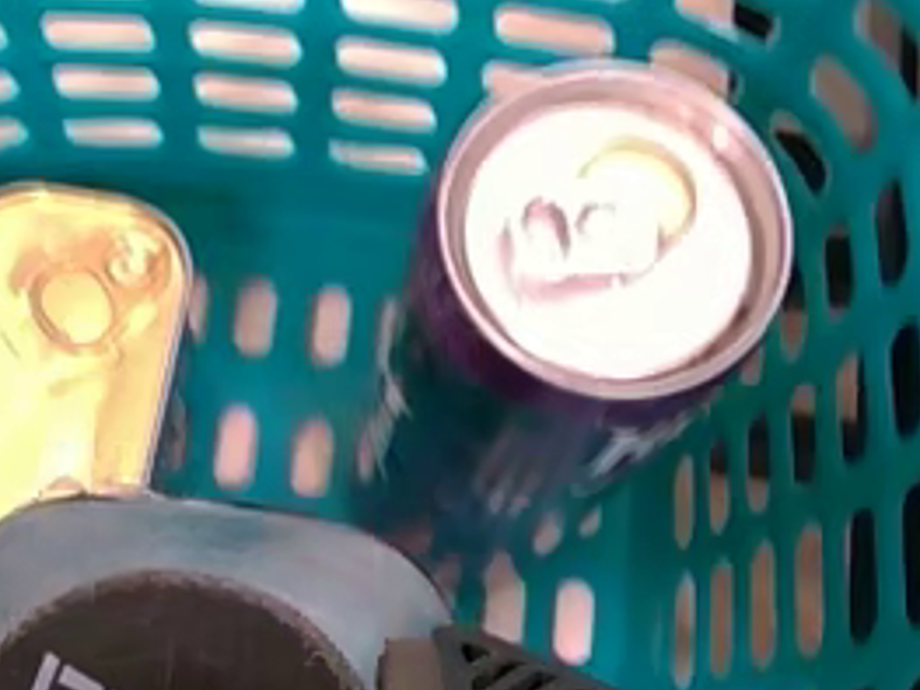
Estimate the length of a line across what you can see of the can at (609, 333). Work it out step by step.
Physical size: about 5.2 cm
Edges: (410, 270), (733, 372)
Size in the image = sqrt((733 - 410)^2 + (372 - 270)^2) = 339 px
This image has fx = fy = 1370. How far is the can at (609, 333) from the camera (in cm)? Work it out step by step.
Distance = focal length * physical size / size in the image = 1370 * 5.2 / 339 = 21.0 cm
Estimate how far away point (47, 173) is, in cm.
36.1
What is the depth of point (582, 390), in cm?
20.5
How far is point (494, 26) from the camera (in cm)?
29.9
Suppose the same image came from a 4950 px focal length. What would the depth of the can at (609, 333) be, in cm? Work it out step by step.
Distance = focal length * physical size / size in the image = 4950 * 5.2 / 339 = 75.9 cm
